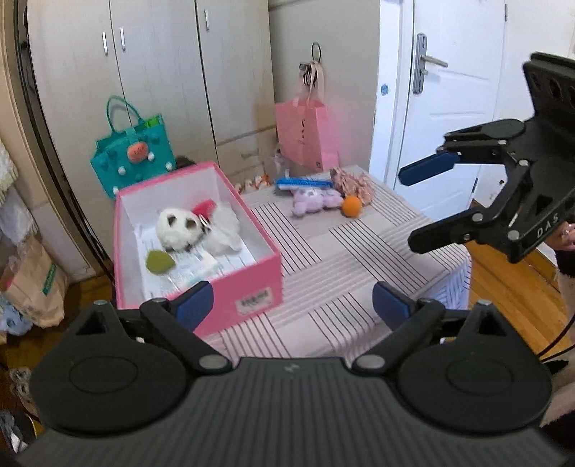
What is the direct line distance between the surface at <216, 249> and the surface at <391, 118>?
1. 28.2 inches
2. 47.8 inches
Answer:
1
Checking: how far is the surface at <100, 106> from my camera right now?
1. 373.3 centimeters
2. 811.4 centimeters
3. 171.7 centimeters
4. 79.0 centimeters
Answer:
4
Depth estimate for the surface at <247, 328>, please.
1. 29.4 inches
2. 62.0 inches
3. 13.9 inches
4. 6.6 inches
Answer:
3
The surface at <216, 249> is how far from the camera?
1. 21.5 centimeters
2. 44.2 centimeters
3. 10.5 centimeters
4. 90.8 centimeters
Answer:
2
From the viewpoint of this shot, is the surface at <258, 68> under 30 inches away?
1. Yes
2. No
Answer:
2
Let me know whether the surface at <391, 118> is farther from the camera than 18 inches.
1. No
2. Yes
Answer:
2
